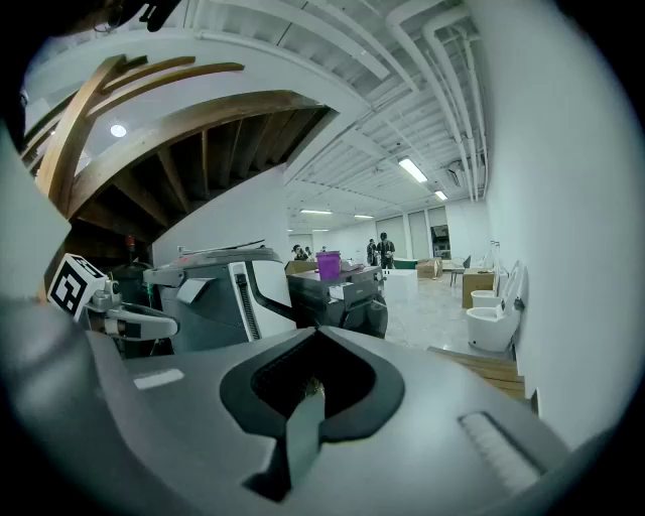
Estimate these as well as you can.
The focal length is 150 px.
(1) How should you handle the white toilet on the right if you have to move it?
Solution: Support it firmly from below and set it down gently, since it could be heavy and may crack if knocked.
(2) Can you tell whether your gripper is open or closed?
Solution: No, this view doesn't show clearly whether it is open or closed.
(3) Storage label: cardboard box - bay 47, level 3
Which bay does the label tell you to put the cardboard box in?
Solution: Bay 47
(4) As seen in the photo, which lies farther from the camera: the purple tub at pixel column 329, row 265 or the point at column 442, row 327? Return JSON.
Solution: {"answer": "point at column 442, row 327"}
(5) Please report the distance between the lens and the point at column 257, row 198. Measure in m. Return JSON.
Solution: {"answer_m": 2.01}
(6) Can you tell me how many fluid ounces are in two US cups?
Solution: Two US cups hold 16 US fluid ounces.
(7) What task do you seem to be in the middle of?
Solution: Unclear from this view
